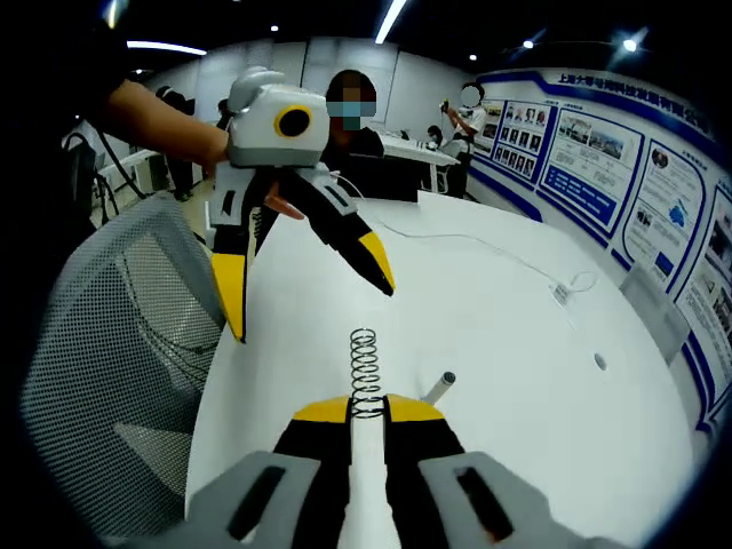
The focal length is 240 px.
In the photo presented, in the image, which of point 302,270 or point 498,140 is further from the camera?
point 498,140

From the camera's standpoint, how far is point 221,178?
13.8 cm

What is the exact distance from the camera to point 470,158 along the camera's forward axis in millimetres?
2138

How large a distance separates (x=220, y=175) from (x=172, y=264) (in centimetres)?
13.9

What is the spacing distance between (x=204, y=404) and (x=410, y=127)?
4946 mm

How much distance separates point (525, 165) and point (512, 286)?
2.993m

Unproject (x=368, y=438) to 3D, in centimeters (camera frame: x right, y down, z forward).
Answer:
(-0.1, 13.6, 17.9)

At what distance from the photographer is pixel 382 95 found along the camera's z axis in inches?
137.58

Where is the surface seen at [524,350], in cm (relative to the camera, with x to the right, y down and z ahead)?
(22.0, 9.6, 28.3)

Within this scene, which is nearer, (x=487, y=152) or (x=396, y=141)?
(x=396, y=141)

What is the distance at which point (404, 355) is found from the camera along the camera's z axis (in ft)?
0.840

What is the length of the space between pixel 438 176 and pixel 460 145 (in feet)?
1.468

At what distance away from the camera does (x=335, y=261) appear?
37.2 centimetres

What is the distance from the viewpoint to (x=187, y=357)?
8.25 inches

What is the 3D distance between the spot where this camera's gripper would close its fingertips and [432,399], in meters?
0.097

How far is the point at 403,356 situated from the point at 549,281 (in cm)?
44.4

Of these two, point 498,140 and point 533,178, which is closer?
point 533,178

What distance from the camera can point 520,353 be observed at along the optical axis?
0.277 m

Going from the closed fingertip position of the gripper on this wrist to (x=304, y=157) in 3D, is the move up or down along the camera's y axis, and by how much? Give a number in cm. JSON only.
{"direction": "up", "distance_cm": 16.4}

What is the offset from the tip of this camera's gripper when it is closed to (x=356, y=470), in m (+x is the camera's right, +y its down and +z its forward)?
(-0.015, 0.093, 0.028)

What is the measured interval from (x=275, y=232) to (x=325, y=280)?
16.4 cm

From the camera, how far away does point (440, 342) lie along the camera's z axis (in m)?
0.277

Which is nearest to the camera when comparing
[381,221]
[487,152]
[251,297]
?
[251,297]

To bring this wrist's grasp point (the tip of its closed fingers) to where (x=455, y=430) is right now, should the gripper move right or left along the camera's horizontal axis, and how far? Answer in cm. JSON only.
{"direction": "right", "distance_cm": 7.9}

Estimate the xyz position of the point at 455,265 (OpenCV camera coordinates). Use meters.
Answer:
(0.157, -0.031, 0.421)

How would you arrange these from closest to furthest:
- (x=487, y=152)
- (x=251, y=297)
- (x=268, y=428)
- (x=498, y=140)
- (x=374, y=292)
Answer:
(x=268, y=428), (x=251, y=297), (x=374, y=292), (x=498, y=140), (x=487, y=152)

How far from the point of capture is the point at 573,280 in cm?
37.2
